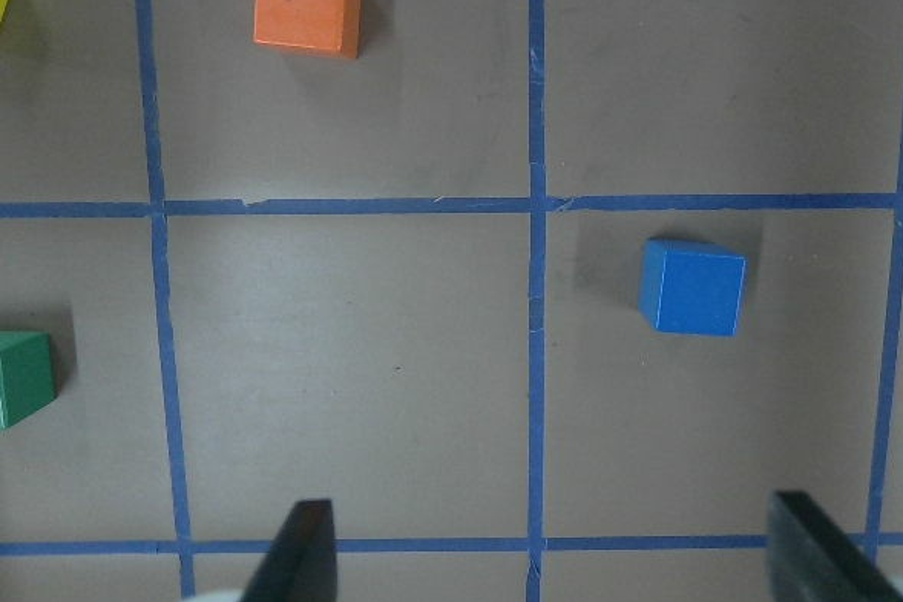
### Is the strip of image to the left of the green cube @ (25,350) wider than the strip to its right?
No

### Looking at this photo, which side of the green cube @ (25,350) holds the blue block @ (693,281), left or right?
Right

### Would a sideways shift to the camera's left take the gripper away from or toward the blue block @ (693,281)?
Away from

